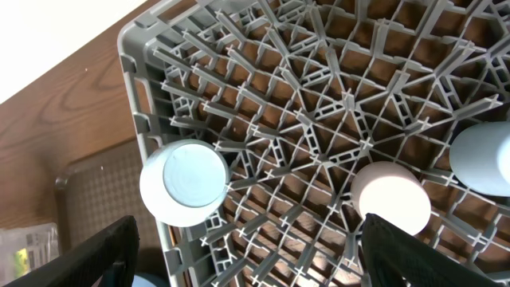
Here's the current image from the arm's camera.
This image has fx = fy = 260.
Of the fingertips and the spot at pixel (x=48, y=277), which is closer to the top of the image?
the fingertips

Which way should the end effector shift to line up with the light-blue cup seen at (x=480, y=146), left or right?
right

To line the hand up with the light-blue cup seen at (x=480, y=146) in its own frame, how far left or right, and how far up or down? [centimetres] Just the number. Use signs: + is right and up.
20.3, -2.7

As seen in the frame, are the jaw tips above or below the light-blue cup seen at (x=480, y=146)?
below

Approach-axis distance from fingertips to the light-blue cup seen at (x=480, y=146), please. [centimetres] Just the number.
13.7

